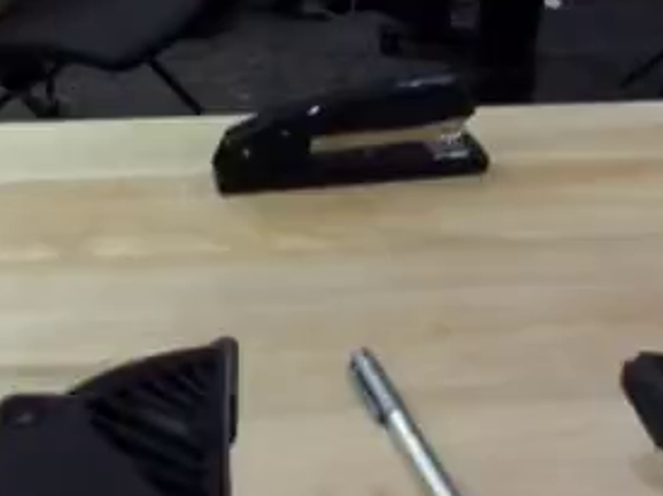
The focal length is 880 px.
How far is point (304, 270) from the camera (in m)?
0.51
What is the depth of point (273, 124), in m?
0.57
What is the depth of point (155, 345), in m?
0.46
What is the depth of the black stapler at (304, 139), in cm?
58.7
